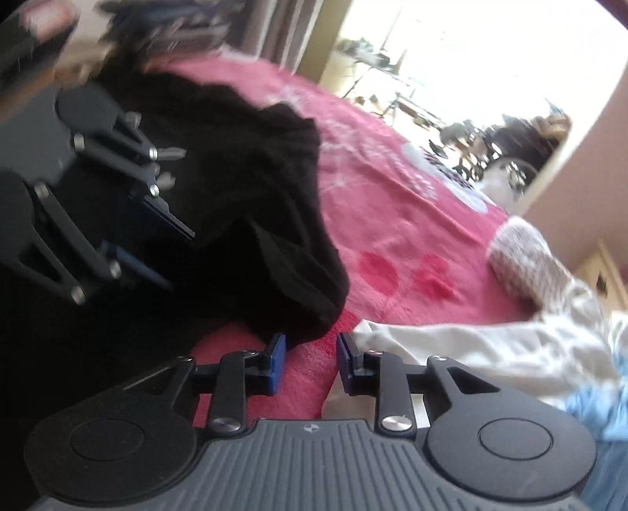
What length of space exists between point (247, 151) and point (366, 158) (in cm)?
18.3

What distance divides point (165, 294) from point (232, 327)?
4.9cm

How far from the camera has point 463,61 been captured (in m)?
1.682

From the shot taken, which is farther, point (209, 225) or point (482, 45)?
point (482, 45)

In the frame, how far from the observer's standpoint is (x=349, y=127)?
0.469 metres

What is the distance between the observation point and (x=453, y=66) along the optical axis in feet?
5.783

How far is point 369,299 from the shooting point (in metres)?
0.248

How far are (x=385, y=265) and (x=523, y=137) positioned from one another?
69.05 inches

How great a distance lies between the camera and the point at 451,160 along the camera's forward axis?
1.840m

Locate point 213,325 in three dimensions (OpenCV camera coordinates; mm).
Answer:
(-61, 35, 175)

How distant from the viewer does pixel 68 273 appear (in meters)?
0.098

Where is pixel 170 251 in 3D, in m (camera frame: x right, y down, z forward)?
(-0.095, -0.012, 0.183)

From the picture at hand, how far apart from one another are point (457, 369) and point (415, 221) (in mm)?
304

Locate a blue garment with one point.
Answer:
[601, 409]

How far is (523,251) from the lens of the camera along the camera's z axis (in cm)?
33.7

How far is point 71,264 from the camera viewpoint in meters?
0.103

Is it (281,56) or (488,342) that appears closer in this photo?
(488,342)

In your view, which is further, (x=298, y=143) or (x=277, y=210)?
(x=298, y=143)
